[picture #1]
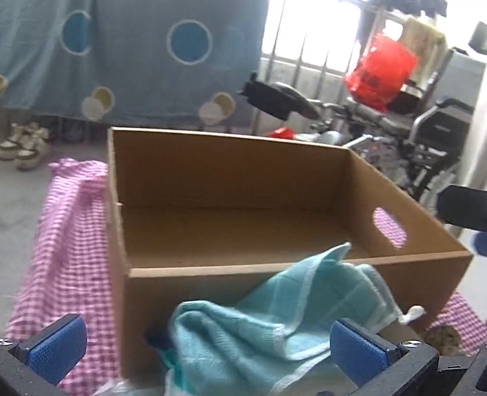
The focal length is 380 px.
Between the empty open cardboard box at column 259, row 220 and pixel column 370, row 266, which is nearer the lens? pixel column 370, row 266
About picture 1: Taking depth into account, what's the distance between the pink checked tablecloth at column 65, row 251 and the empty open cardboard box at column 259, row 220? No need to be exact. ~263 millimeters
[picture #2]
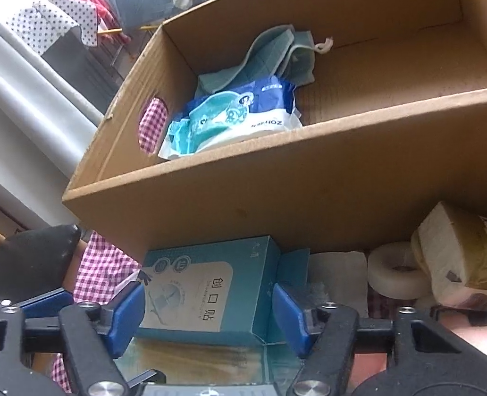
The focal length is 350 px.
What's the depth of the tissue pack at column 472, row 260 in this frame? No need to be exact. ~137 millimeters
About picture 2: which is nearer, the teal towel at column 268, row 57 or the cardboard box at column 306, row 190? the cardboard box
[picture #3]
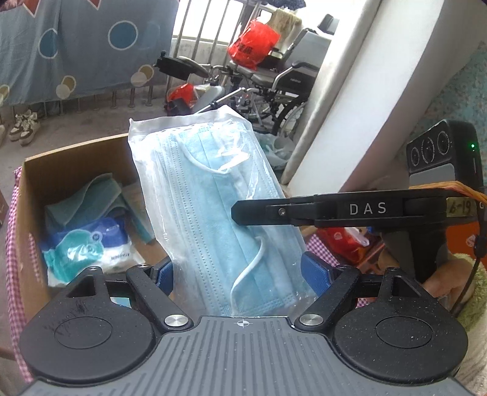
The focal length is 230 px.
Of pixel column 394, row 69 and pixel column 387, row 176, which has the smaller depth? pixel column 394, row 69
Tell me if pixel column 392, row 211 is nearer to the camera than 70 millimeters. nope
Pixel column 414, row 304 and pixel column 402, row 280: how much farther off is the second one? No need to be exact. ~20 millimeters
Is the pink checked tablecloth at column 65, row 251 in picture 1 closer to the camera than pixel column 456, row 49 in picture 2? nope
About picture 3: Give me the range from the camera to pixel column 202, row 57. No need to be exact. ~1451 millimeters
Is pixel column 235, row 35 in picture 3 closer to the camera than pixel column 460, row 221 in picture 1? nope
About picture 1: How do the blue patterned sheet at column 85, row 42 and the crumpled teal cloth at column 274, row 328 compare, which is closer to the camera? the crumpled teal cloth
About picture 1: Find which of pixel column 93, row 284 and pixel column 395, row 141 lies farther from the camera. pixel column 395, row 141
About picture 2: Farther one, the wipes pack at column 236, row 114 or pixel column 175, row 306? the wipes pack at column 236, row 114
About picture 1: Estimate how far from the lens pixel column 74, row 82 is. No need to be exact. ~1553 millimeters
